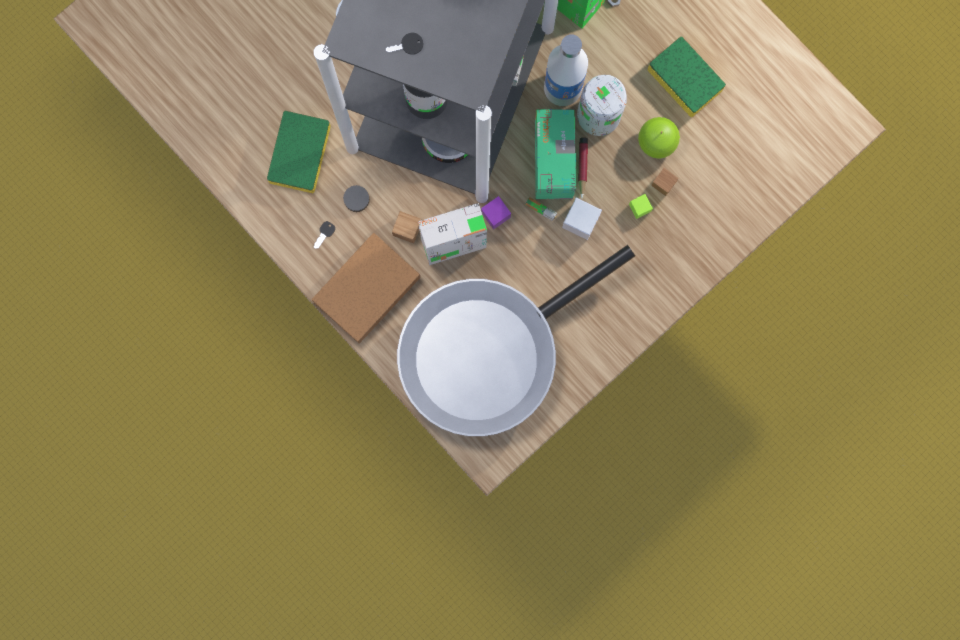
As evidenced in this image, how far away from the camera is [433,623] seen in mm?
3203

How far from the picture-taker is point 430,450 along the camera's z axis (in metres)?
3.246

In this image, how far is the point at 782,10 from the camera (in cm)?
336.2

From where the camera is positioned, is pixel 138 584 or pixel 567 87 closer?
pixel 567 87

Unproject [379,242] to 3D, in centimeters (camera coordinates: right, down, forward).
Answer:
(-15.4, -11.9, 251.5)

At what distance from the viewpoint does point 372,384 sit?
3.262 meters

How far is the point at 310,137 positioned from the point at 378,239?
0.634 ft

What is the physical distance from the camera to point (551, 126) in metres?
2.495

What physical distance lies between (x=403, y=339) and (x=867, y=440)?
3.898ft

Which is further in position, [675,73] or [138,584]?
[138,584]

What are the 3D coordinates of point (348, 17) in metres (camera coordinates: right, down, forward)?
(-0.165, -0.380, 2.055)

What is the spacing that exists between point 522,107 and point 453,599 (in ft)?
3.585

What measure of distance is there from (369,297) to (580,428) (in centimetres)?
87.1

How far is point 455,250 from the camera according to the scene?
2484mm

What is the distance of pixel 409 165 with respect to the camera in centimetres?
255.6

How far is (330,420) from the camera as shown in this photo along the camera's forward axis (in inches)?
128.07
